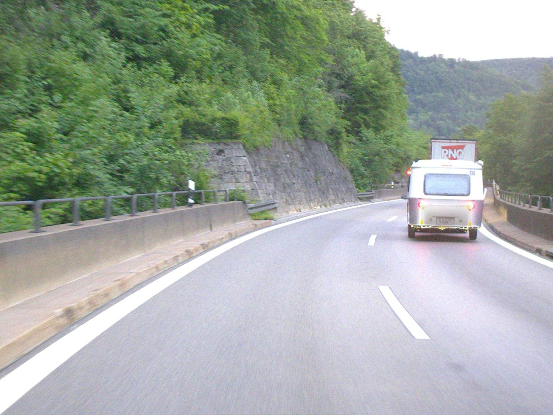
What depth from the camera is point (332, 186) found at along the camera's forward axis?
67429 mm

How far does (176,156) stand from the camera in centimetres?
4274

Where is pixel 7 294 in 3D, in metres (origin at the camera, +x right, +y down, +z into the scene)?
(-2.78, 0.90, 12.19)

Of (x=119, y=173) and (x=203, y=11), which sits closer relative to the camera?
(x=119, y=173)

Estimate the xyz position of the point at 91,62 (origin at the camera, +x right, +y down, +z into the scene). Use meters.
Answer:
(-6.63, -5.17, 42.43)

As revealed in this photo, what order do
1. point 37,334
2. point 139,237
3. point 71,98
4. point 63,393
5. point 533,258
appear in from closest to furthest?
point 63,393, point 37,334, point 139,237, point 533,258, point 71,98

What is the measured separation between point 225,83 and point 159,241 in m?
29.6

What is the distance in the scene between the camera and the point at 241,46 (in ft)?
180

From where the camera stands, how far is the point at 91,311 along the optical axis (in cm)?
1305

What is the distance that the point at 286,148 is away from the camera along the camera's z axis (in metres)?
55.9

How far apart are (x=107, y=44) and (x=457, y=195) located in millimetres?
17038

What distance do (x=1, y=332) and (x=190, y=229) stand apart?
1622 cm

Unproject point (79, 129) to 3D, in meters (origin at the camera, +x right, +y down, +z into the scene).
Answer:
(-5.87, -2.31, 35.25)

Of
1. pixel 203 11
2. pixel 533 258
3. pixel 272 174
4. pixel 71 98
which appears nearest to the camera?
pixel 533 258

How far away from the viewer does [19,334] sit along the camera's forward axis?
1051cm

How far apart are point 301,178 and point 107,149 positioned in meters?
25.8

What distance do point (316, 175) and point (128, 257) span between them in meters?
43.1

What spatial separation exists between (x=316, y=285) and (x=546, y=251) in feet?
35.9

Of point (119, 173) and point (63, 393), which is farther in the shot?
point (119, 173)

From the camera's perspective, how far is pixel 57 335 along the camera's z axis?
441 inches

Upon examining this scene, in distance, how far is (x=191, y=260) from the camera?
72.7 feet

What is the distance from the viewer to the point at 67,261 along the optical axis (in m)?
15.2

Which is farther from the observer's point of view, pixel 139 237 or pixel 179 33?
pixel 179 33
